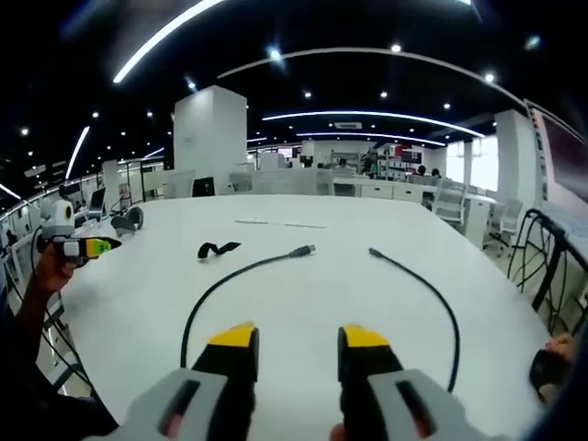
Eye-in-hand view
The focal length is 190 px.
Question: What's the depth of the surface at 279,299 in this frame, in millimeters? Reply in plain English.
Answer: The surface at 279,299 is at a depth of 251 mm.

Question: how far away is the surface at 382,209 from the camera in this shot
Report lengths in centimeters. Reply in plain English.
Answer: The camera sees the surface at 382,209 at a depth of 77.7 cm.

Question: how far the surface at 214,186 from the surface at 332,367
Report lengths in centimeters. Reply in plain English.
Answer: The estimated distance from the surface at 332,367 to the surface at 214,186 is 310.3 cm.

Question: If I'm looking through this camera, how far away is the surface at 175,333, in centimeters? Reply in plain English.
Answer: The surface at 175,333 has a depth from the camera of 17.4 cm.

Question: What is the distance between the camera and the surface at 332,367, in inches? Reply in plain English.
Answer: The range from the camera to the surface at 332,367 is 5.7 in.

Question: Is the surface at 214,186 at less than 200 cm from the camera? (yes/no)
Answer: no

